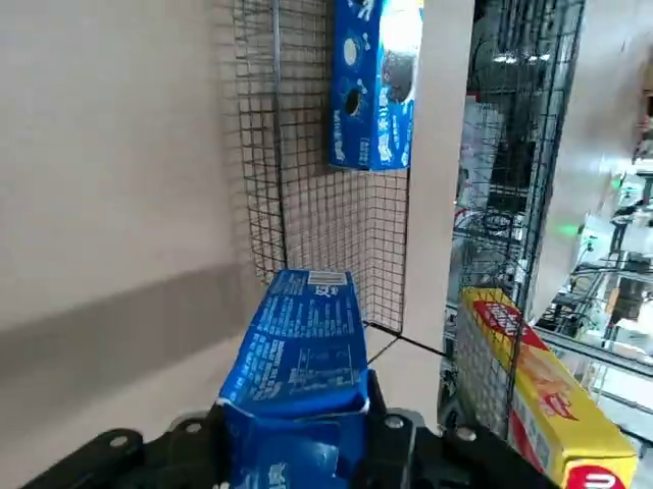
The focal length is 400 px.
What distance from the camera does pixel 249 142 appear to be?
1.060 ft

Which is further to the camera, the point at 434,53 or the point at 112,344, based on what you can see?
the point at 434,53

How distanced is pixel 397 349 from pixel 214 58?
487 millimetres

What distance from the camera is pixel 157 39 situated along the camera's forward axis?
9.93 inches

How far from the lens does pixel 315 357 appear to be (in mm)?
155

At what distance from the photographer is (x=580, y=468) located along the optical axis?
19.6 cm

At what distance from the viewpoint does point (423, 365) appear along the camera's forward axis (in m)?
0.709

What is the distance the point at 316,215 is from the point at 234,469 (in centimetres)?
30.1

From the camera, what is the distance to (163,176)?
0.908 feet

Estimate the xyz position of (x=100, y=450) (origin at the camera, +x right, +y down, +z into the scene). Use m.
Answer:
(-0.056, 0.051, 0.097)

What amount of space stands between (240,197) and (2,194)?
0.513 ft

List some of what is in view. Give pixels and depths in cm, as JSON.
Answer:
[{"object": "yellow box", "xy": [542, 391], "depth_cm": 23.4}, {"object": "blue packet", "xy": [301, 357], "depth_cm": 15.4}]

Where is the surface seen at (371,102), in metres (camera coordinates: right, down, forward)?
(0.038, -0.123, 0.337)

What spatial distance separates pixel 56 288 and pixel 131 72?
0.467 ft

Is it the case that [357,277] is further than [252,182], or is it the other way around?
[357,277]

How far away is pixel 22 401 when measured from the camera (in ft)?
0.799

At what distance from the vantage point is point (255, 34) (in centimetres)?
30.3

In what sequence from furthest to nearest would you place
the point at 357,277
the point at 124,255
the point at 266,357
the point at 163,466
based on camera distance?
the point at 357,277 → the point at 124,255 → the point at 266,357 → the point at 163,466
